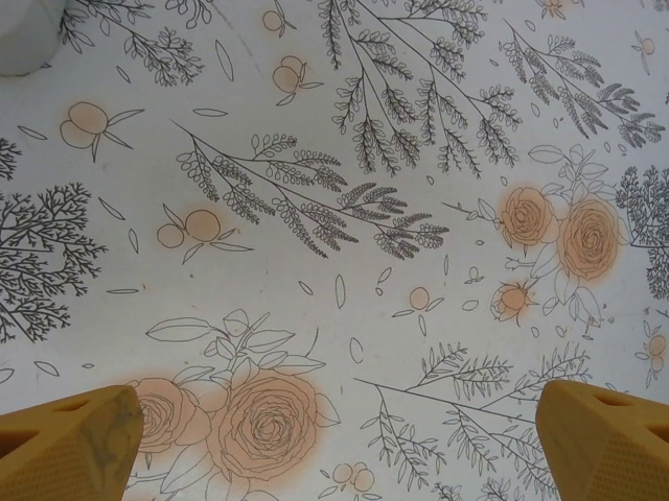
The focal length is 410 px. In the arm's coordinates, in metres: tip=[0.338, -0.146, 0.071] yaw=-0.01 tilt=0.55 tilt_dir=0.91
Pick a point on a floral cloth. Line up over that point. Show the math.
Floral cloth: pixel (345, 157)
Where the gripper would land: (279, 344)
Gap right in the picture ≈ 0.025 m
Gap up in the picture ≈ 0.069 m
Picture right, in the arm's axes = (cos(yaw), sin(yaw)) = (cos(-0.01), sin(-0.01)) = (1.000, -0.010)
Picture up, in the arm's axes = (-sin(yaw), cos(yaw)) = (0.010, 1.000)
Move = gap right × picture right + gap up × picture up = 0.025 × (1.000, -0.010) + 0.069 × (0.010, 1.000) = (0.026, 0.069) m
New position = tip + move = (0.338, -0.146) + (0.026, 0.069) = (0.364, -0.077) m
Distance to move = √(0.026² + 0.069²) = 0.074 m
Lined up before moving (within 0.02 m)? 0.074 ≥ 0.02, so no
